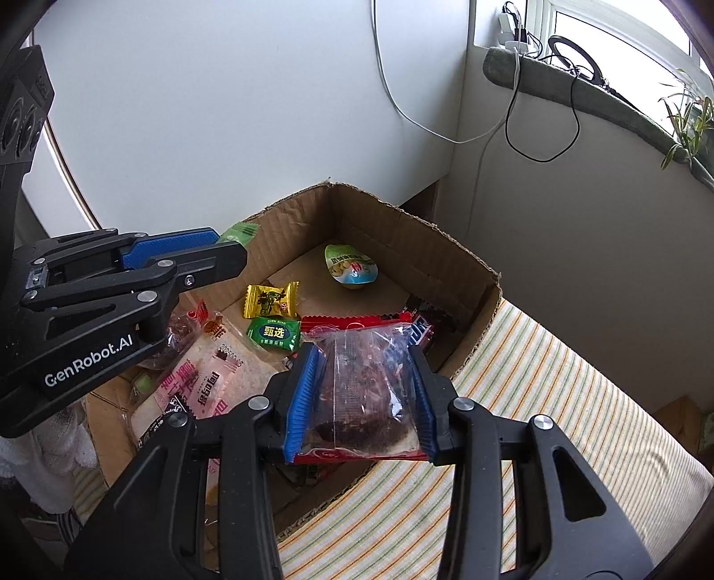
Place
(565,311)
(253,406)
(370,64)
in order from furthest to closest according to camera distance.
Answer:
(565,311) > (370,64) > (253,406)

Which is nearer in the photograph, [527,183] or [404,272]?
[404,272]

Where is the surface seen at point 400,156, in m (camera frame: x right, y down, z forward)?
(0.070, -0.206, 0.416)

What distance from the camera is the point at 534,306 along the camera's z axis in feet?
1.927

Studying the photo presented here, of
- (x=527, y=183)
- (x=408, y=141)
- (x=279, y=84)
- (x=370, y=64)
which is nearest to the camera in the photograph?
(x=279, y=84)

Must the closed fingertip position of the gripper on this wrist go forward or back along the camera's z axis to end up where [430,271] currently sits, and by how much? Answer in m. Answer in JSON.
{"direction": "forward", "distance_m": 0.064}

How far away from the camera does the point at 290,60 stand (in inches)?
7.65

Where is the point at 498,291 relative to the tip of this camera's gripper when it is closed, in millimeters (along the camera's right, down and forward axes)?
(79, -31, 14)

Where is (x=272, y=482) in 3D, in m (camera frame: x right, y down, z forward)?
(-0.052, 0.121, 0.127)

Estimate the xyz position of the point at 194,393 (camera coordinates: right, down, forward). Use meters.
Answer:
(-0.090, 0.061, 0.122)

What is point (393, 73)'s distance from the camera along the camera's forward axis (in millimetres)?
292

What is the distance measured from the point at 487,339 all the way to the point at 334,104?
28.7 centimetres

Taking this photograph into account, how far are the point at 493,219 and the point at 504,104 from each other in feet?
0.848

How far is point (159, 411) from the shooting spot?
0.120 meters

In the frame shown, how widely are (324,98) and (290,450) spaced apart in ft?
1.020

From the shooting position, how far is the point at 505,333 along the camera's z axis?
0.191 m

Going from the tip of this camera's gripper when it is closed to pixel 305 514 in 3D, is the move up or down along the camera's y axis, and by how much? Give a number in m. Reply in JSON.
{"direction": "down", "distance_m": 0.056}

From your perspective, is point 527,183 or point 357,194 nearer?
point 357,194

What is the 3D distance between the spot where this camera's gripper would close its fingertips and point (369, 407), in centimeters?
4.2

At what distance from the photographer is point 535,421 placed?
6.3 cm

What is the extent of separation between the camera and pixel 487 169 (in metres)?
0.494

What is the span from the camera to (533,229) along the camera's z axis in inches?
19.27

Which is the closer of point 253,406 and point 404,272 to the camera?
point 253,406

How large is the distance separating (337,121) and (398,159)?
157mm

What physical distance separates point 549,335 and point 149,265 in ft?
0.892

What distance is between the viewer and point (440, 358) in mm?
171

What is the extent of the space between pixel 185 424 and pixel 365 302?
0.164m
